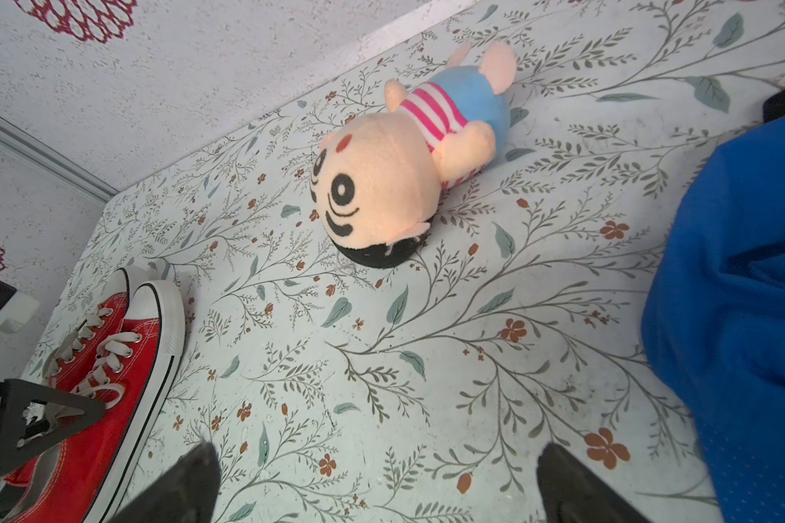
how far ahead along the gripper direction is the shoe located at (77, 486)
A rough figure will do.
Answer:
13 centimetres or so.
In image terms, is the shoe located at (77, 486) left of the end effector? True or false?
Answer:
True.
